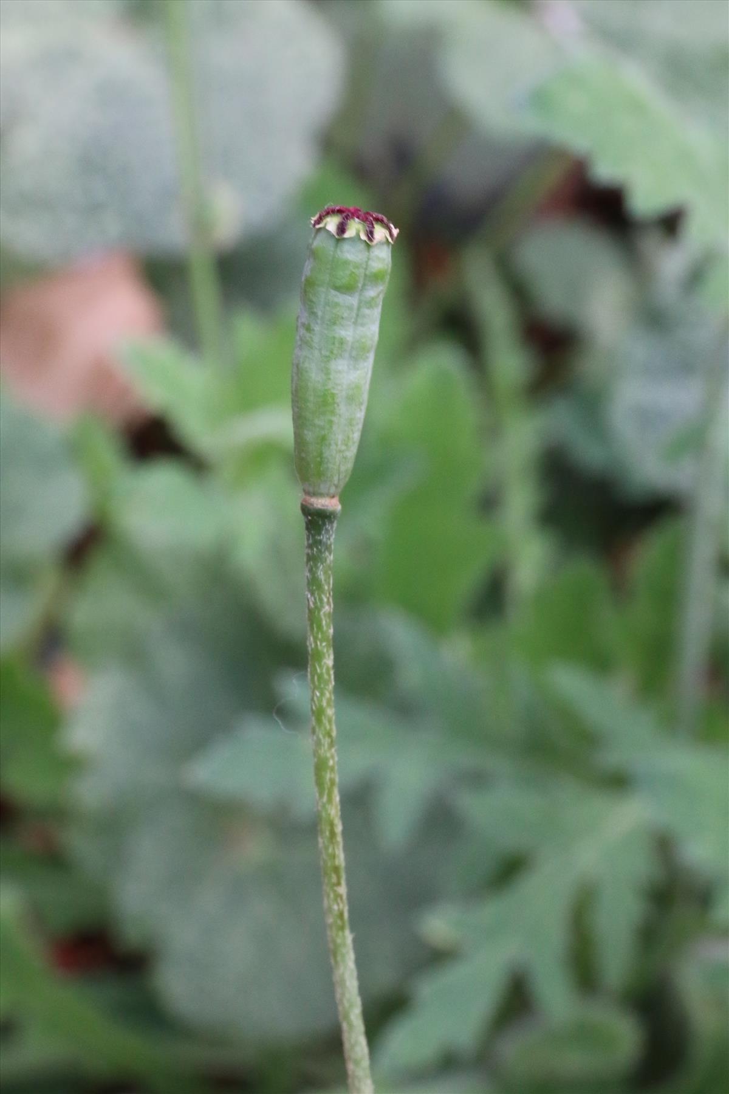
Find out if the poppy seed capsule is farther than 11 inches from the camera
(yes/no)
no
Estimate how far from the lens the spot at pixel <346, 420> is. Measure in inches. Write numbers in words.
five inches
what depth is the spot at pixel <359, 262> at
Measure in inches. Write numbers in words.
five inches
So how far away from us is the spot at pixel <322, 493> in this picture, in inches? Write numbers in words.
five inches
How much distance separates the camera from the spot at pixel <353, 268>, in inches? Write numbers in words.
five inches
